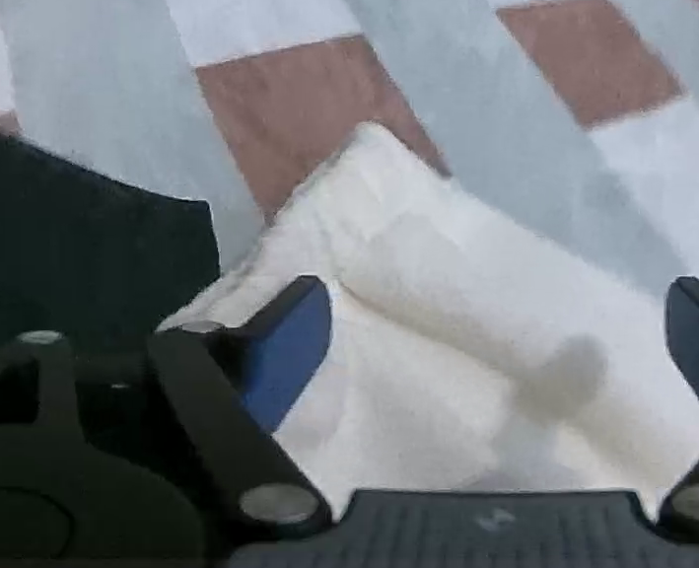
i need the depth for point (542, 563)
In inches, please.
2.3
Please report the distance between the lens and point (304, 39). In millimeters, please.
254
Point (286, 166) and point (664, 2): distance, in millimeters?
222
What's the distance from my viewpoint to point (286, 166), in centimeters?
22.9
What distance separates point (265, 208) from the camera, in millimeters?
220
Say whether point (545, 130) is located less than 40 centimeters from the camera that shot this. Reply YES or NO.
YES
